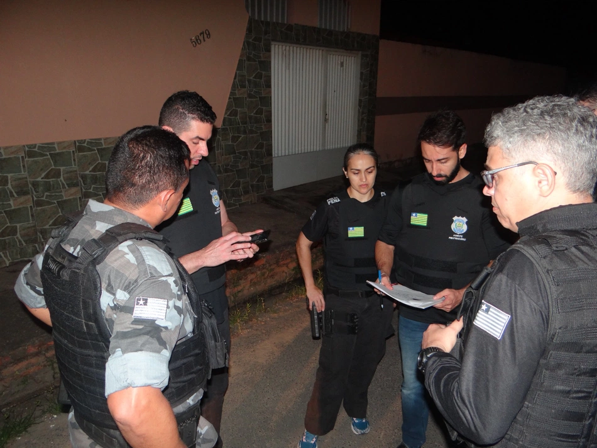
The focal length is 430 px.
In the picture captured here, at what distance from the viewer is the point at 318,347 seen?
4.33 m

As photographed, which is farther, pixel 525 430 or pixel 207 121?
pixel 207 121

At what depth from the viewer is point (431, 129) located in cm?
269

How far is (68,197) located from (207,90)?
2.51 m

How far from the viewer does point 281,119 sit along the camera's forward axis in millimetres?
7828

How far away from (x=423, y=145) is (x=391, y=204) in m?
0.43

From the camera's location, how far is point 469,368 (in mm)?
1338

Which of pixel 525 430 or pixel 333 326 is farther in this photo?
pixel 333 326

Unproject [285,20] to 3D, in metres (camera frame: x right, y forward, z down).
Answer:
(-0.22, 7.27, -3.46)

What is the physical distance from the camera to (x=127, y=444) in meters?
1.66

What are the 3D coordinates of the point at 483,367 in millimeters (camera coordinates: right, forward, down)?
(563, 1300, 436)

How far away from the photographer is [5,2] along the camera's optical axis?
431cm

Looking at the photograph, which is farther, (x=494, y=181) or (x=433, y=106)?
(x=433, y=106)

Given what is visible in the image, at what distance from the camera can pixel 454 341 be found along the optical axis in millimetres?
1618

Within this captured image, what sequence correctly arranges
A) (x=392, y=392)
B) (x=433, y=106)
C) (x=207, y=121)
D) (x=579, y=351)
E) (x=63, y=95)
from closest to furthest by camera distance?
(x=579, y=351)
(x=207, y=121)
(x=392, y=392)
(x=63, y=95)
(x=433, y=106)

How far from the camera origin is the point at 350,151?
303cm

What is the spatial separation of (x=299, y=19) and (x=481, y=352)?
24.2 feet

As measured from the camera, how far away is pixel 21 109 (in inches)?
183

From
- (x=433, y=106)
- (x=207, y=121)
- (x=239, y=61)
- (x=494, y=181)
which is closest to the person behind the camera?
(x=494, y=181)

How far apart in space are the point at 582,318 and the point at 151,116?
5.65 meters

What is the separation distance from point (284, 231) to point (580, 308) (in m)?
4.99

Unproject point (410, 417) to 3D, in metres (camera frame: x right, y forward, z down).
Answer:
(0.75, 2.86, 1.29)

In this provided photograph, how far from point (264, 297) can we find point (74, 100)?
10.7 ft
